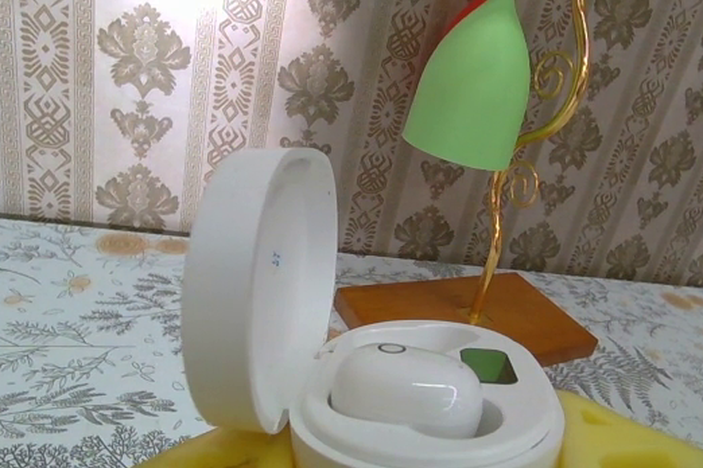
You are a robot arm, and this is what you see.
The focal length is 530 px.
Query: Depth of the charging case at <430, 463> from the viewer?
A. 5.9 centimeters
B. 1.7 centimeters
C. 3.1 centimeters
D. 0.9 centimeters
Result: A
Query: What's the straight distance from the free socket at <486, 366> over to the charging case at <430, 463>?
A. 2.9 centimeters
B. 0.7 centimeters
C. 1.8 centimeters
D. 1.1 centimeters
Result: A
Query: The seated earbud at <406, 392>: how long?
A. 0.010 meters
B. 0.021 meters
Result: B
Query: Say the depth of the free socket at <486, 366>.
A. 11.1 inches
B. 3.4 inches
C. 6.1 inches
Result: B
